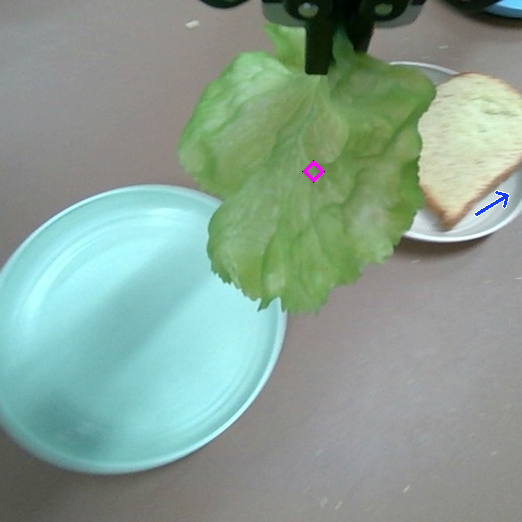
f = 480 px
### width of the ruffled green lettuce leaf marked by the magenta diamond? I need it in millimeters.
83 mm

